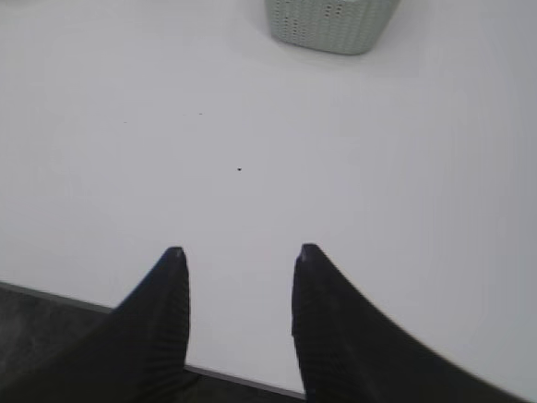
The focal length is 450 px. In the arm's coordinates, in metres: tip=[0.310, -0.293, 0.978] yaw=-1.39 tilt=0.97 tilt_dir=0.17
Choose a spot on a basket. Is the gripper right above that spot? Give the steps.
Basket: at (335, 6)
Where the gripper would land: (226, 369)
Error right in the image ≈ 0.107 m
Error up in the image ≈ 0.325 m
Image right, in the arm's axes = (cos(yaw), sin(yaw)) = (cos(-1.39), sin(-1.39)) = (0.180, -0.984)
Image up, in the arm's axes = (-sin(yaw), cos(yaw)) = (0.984, 0.180)
Move = error right * image right + error up * image up = 0.107 * (0.180, -0.984) + 0.325 * (0.984, 0.180) = (0.339, -0.047) m
Goal = tip + move = (0.310, -0.293) + (0.339, -0.047) = (0.649, -0.340) m
Length of the move = sqrt(0.339^2 + (-0.047)^2) = 0.342 m
Lined up (within 0.02 m)? 0.342 >= 0.02, so no
